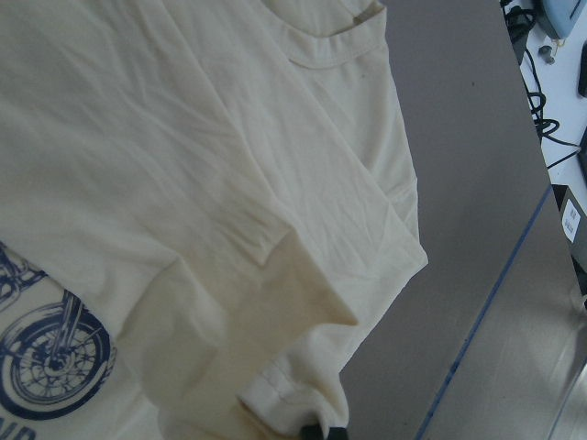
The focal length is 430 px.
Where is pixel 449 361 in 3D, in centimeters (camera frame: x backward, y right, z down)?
(-43.7, 16.0, 14.3)

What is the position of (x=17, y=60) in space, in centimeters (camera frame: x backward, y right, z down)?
(-16.8, -11.0, -6.5)

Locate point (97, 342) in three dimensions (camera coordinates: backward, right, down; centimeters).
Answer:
(-20.6, -9.5, 5.8)

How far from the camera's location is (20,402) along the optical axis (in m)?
0.188

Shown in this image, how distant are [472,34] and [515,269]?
27.7 cm

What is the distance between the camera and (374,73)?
0.977 ft

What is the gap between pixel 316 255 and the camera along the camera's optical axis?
28.6 centimetres

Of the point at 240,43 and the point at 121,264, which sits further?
the point at 240,43

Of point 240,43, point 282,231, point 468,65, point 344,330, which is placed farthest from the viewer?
point 468,65

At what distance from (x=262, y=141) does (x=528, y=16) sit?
1.902 ft

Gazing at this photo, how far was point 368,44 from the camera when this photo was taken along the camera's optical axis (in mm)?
286

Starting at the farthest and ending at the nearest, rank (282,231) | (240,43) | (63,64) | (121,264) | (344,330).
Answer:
(344,330)
(282,231)
(240,43)
(121,264)
(63,64)

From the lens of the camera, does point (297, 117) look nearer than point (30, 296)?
No

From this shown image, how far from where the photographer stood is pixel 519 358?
1.823ft

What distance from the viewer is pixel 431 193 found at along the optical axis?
371 millimetres

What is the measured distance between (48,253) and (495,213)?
418 mm

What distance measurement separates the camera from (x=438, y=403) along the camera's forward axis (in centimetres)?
43.5

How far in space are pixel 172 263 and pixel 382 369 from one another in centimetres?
22.5

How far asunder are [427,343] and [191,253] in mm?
272

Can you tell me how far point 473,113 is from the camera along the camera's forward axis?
1.296ft

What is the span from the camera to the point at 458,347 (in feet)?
1.459

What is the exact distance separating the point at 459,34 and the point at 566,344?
0.554 meters

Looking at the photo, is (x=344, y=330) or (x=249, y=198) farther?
(x=344, y=330)
